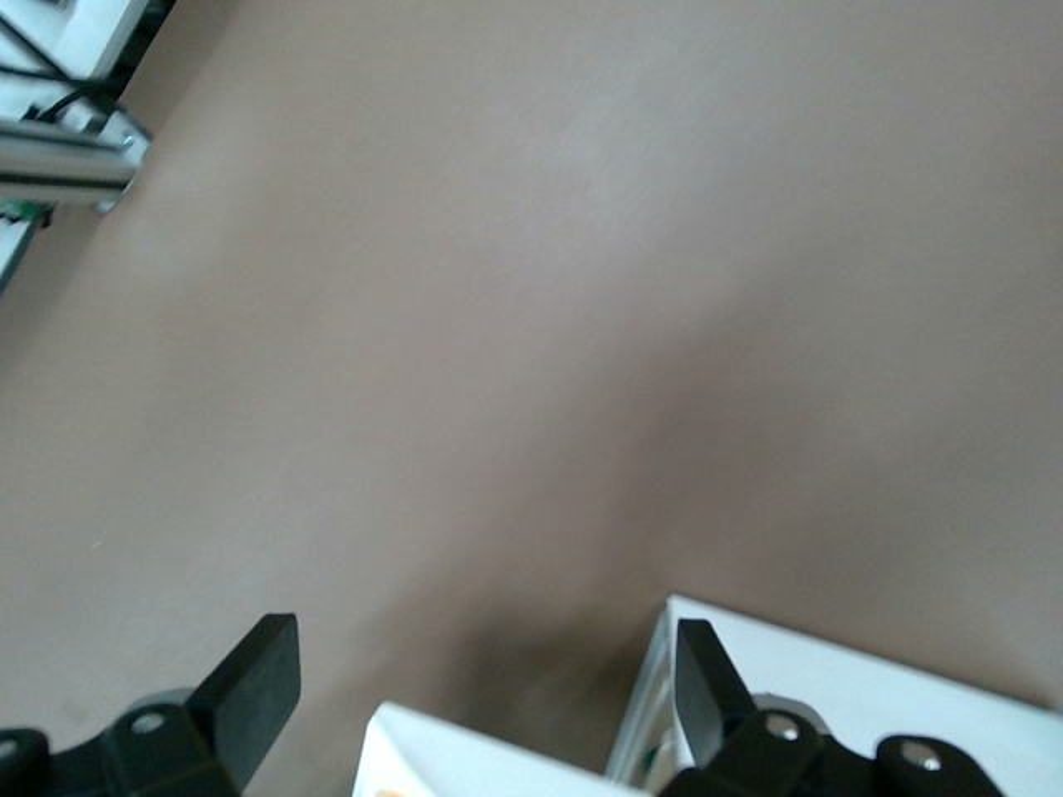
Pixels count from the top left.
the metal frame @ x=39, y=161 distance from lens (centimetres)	44.3
